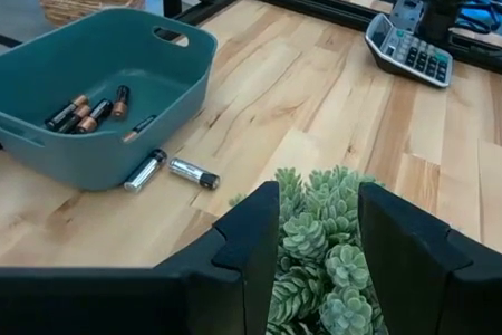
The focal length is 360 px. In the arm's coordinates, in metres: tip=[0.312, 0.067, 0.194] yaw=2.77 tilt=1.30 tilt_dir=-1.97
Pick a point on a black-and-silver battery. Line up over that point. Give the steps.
Black-and-silver battery: at (182, 168)
Where the gripper would land: (296, 302)
Offset right in the picture ≈ -0.093 m
Offset up in the picture ≈ 0.181 m
Picture right, in the arm's axes = (cos(yaw), sin(yaw)) = (cos(2.77), sin(2.77)) = (-0.932, 0.363)
Picture up, in the arm's axes = (-sin(yaw), cos(yaw)) = (-0.363, -0.932)
Move = offset right × picture right + offset up × picture up = -0.093 × (-0.932, 0.363) + 0.181 × (-0.363, -0.932) = (0.021, -0.202) m
Goal = tip + move = (0.312, 0.067) + (0.021, -0.202) = (0.333, -0.135) m
Distance to move = √(0.021² + (-0.202)²) = 0.203 m
Already lined up (within 0.02 m)? 0.203 ≥ 0.02, so no
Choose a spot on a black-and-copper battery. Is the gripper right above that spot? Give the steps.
Black-and-copper battery: at (56, 121)
Where the gripper would land: (296, 302)
Offset right in the picture ≈ -0.228 m
Offset up in the picture ≈ 0.222 m
Picture right, in the arm's axes = (cos(yaw), sin(yaw)) = (cos(2.77), sin(2.77)) = (-0.932, 0.363)
Picture up, in the arm's axes = (-sin(yaw), cos(yaw)) = (-0.363, -0.932)
Move = offset right × picture right + offset up × picture up = -0.228 × (-0.932, 0.363) + 0.222 × (-0.363, -0.932) = (0.132, -0.290) m
Goal = tip + move = (0.312, 0.067) + (0.132, -0.290) = (0.444, -0.223) m
Distance to move = √(0.132² + (-0.290)²) = 0.319 m
Lined up (within 0.02 m)? 0.319 ≥ 0.02, so no
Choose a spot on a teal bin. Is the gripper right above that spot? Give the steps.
Teal bin: at (105, 51)
Where the gripper would land: (296, 302)
Offset right in the picture ≈ -0.214 m
Offset up in the picture ≈ 0.317 m
Picture right, in the arm's axes = (cos(yaw), sin(yaw)) = (cos(2.77), sin(2.77)) = (-0.932, 0.363)
Picture up, in the arm's axes = (-sin(yaw), cos(yaw)) = (-0.363, -0.932)
Move = offset right × picture right + offset up × picture up = -0.214 × (-0.932, 0.363) + 0.317 × (-0.363, -0.932) = (0.084, -0.373) m
Goal = tip + move = (0.312, 0.067) + (0.084, -0.373) = (0.396, -0.306) m
Distance to move = √(0.084² + (-0.373)²) = 0.382 m
Lined up (within 0.02 m)? 0.382 ≥ 0.02, so no
